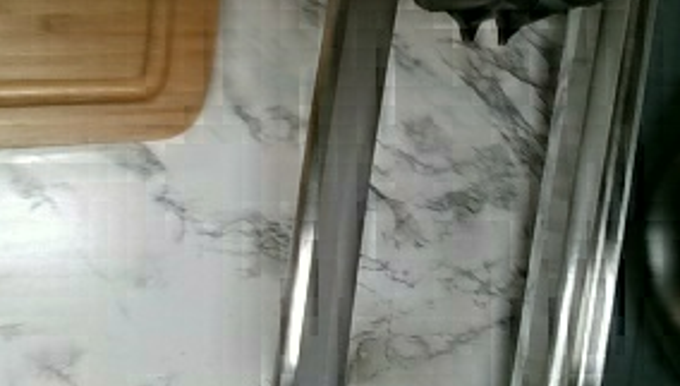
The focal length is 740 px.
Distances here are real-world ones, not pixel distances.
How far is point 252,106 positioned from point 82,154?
7.0 cm

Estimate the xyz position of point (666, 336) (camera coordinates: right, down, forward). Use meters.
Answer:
(0.134, 0.059, 0.305)

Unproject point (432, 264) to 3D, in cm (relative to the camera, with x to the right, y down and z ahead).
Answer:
(4.2, 3.3, 33.9)

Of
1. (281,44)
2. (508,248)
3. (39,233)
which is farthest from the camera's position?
(508,248)

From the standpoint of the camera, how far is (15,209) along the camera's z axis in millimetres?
287

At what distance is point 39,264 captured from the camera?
29.1 centimetres

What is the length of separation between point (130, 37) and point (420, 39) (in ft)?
0.42

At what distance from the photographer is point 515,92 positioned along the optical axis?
34.6cm

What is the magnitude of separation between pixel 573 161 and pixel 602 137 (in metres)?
0.02

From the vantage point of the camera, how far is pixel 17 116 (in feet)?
0.87

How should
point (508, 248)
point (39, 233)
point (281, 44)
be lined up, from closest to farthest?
1. point (39, 233)
2. point (281, 44)
3. point (508, 248)

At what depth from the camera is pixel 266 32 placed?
309 millimetres

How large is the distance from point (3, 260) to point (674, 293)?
25.7 centimetres

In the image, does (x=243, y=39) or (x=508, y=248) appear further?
(x=508, y=248)

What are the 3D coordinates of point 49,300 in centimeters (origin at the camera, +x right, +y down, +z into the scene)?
(-11.3, 4.2, 29.3)

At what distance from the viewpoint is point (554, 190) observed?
33.2 cm

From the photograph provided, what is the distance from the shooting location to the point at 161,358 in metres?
0.31

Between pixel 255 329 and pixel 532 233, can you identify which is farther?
pixel 532 233

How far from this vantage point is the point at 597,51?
0.32 metres

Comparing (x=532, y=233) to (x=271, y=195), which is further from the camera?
(x=532, y=233)

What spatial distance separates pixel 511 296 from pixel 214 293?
0.14m

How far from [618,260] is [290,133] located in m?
0.15

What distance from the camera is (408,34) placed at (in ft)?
1.08
